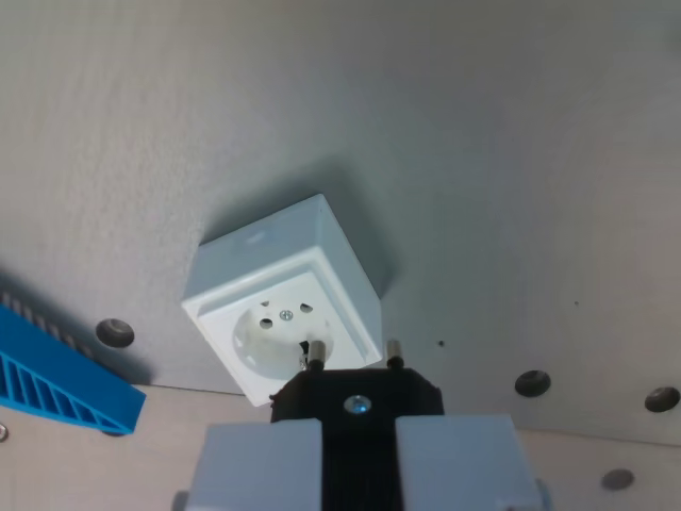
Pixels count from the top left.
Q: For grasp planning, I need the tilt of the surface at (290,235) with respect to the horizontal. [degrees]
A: 87
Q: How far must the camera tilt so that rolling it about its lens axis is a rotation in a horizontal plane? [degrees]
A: 30
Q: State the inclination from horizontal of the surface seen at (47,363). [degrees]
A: 86
